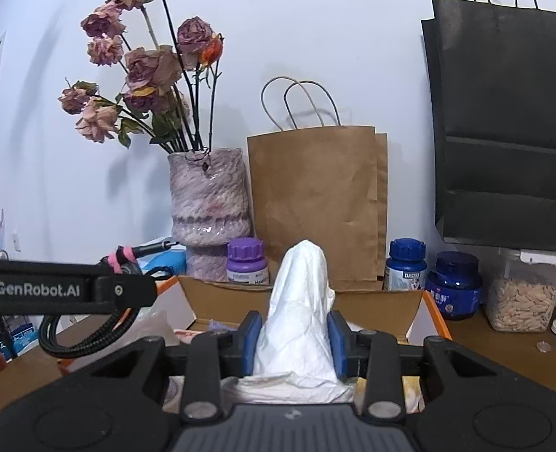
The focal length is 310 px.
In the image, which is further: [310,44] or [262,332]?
[310,44]

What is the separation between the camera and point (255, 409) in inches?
2.14

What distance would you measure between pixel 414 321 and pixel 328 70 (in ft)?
1.286

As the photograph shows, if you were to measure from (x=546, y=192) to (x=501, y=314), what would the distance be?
0.169 meters

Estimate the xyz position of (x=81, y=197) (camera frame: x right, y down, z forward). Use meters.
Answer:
(-0.572, -0.090, 0.778)

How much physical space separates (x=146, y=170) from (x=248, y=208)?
0.297 meters

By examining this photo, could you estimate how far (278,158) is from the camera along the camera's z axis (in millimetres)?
456

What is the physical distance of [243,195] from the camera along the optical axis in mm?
496

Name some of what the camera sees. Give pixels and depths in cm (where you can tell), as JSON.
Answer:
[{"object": "crumpled white tissue", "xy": [300, 303], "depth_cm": 12.5}, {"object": "cable", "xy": [86, 344]}]

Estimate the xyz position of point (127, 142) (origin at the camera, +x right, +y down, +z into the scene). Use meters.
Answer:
(-0.241, -0.136, 0.448)

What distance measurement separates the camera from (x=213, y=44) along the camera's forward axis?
0.294 metres

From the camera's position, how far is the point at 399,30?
39.3cm

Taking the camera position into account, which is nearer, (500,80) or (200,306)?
(500,80)

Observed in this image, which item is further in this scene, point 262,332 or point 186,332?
point 186,332

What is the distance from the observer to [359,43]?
16.72 inches

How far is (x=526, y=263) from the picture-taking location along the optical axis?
30.0 centimetres

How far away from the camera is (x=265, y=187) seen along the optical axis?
48.2cm

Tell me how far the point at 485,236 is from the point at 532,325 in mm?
160
